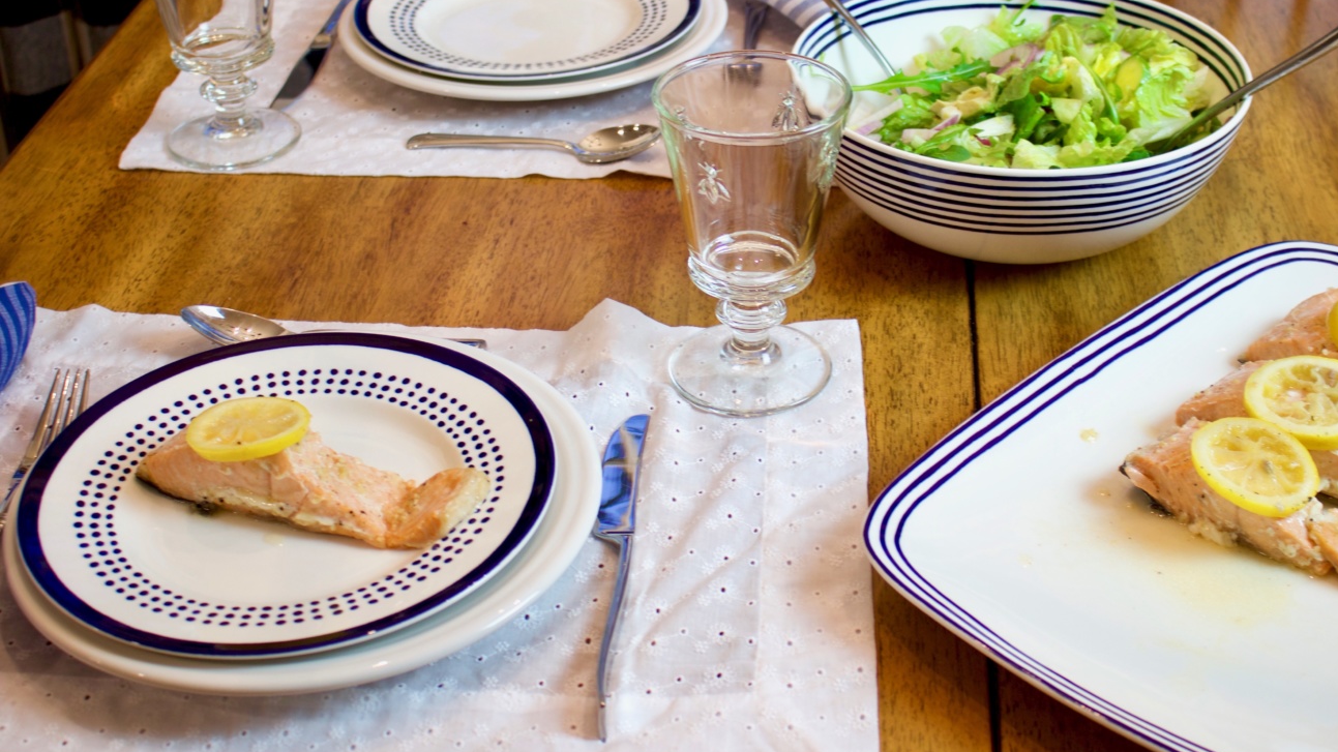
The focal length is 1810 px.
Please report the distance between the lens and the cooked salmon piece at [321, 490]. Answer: 0.765m
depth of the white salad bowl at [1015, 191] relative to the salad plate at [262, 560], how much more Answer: 0.157m
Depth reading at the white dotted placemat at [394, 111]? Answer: 1.127m
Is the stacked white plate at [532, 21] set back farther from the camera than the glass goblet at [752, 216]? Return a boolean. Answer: true
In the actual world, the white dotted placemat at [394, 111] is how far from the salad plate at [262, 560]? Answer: 0.429m
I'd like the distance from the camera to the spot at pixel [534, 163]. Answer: 1.077m
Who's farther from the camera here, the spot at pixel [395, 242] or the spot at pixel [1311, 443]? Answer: the spot at pixel [395, 242]
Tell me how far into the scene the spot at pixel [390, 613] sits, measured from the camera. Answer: 0.721m
